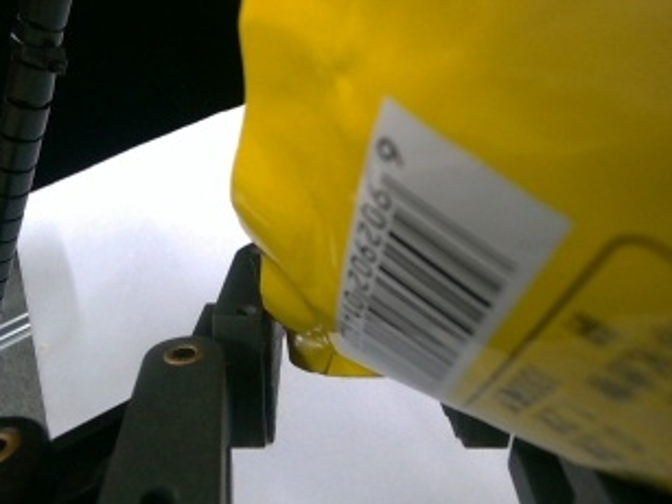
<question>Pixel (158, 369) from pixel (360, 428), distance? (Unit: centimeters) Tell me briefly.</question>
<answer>They're about 15.6 cm apart.</answer>
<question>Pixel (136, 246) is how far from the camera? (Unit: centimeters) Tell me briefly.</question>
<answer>Roughly 30.5 cm from the viewpoint.</answer>
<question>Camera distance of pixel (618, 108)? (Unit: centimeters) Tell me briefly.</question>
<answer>3.9 cm from the camera.</answer>
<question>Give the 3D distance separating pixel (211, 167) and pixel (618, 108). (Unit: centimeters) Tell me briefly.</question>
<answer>I'd say 33.4 cm.</answer>
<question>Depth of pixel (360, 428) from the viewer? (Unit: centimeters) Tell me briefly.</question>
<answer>21.0 cm from the camera.</answer>
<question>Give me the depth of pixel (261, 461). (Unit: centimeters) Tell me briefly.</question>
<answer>20.6 cm, roughly.</answer>
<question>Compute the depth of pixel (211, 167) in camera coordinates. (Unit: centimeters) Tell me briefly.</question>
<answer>34.8 cm from the camera.</answer>
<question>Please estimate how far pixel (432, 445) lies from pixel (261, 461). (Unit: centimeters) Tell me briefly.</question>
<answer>It comes to 7.4 cm.</answer>
